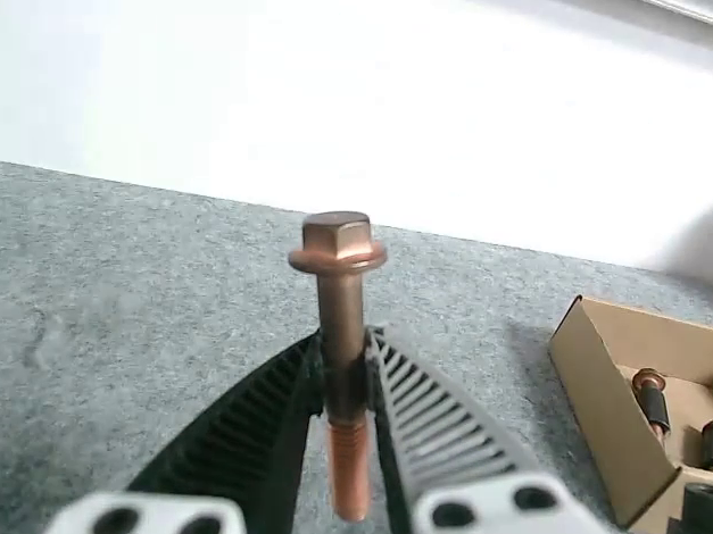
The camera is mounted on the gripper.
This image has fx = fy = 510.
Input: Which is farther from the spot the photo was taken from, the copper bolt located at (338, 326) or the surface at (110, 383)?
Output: the surface at (110, 383)
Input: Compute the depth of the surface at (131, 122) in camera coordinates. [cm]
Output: Looks like 40.9 cm.
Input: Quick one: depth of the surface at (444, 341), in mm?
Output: I'd estimate 366 mm.
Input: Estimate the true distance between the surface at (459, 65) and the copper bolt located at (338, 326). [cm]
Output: They're about 37.0 cm apart.
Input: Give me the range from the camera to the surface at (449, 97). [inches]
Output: 17.1 in.
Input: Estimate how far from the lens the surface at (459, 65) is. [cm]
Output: Around 42.2 cm.
